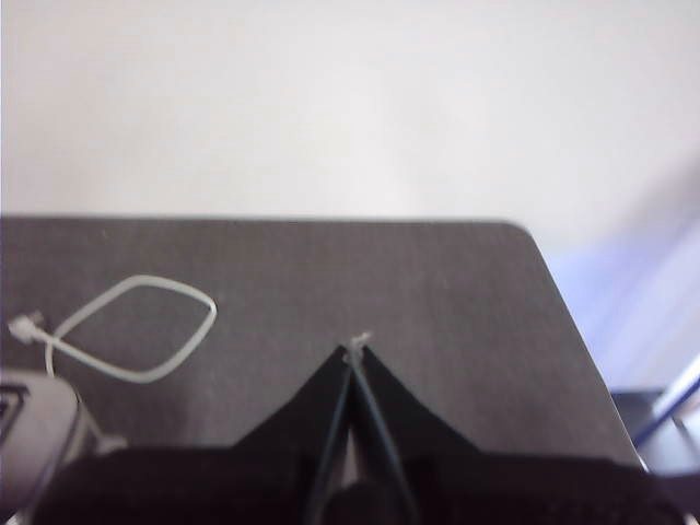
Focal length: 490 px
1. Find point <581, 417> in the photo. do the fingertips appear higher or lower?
higher
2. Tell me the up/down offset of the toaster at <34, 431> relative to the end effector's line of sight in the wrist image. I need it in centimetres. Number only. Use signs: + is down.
+20.0
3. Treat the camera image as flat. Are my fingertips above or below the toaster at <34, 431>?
above
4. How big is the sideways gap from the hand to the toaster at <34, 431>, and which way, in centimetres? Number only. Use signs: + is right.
-26.1
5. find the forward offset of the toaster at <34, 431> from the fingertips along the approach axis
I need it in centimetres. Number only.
20.7
